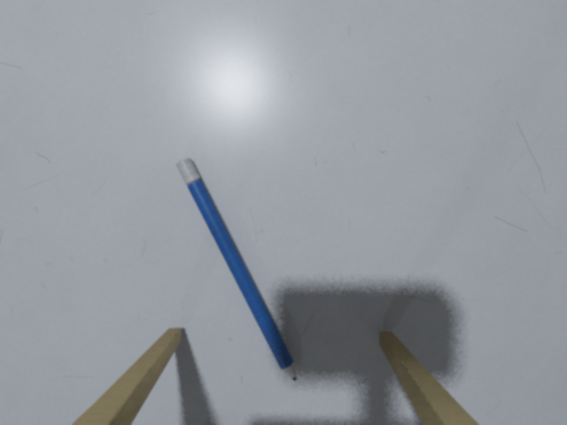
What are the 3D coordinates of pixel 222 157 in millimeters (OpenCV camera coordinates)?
(-29, -26, 165)

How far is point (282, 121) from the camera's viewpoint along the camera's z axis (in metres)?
0.163

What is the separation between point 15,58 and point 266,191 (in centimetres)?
13.2

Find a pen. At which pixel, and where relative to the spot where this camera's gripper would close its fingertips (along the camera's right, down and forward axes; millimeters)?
(236,265), offset (-20, -35, -7)

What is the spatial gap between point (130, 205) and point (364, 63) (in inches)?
5.09

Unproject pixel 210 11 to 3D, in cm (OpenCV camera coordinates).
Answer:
(-3.4, -9.2, 15.9)

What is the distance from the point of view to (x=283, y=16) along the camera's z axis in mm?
159

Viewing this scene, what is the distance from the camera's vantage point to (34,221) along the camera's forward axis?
168mm

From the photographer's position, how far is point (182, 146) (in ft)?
0.540

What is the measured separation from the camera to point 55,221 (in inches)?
6.61

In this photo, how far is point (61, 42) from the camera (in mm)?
161

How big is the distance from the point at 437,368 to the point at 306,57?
6.46 inches

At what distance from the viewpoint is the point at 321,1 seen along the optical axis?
0.521ft

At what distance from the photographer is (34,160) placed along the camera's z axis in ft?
0.543

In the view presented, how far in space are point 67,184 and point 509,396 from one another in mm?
241
